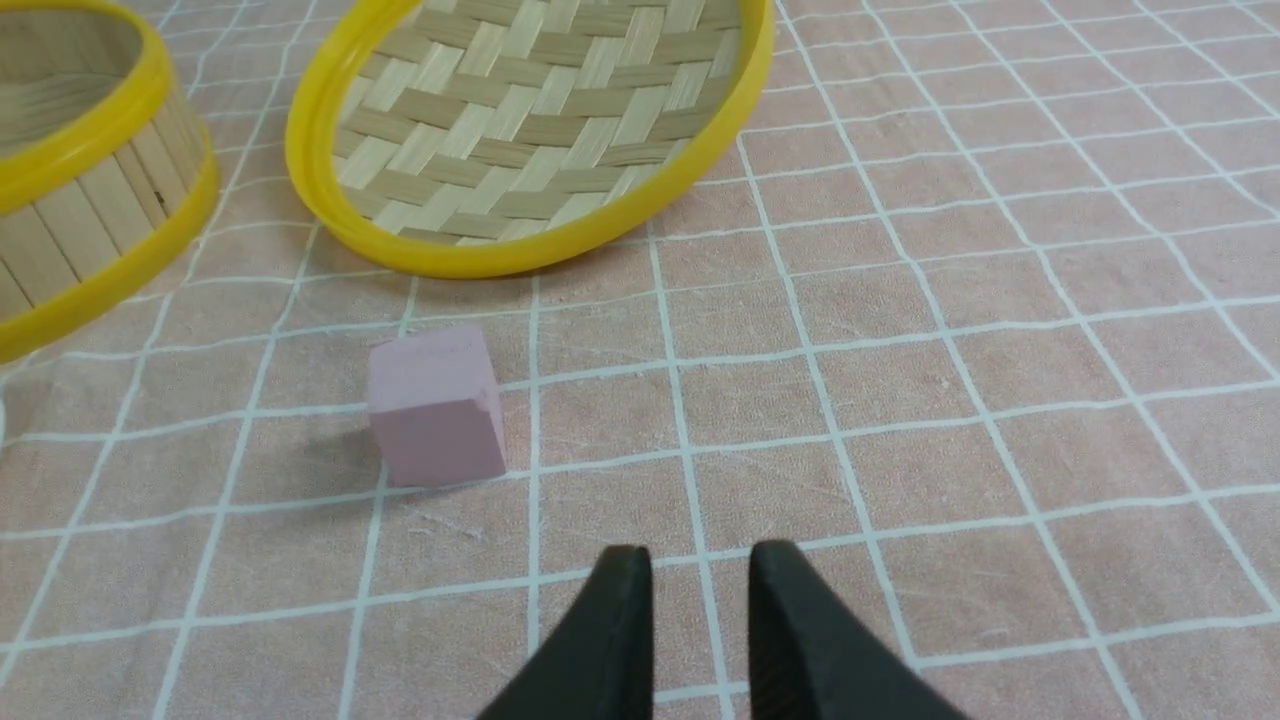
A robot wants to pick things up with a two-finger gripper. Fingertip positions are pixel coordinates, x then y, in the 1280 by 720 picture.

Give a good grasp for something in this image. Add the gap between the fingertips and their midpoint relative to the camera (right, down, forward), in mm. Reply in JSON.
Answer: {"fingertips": [[356, 446], [535, 408]], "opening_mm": 57, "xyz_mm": [-68, 16, 291]}

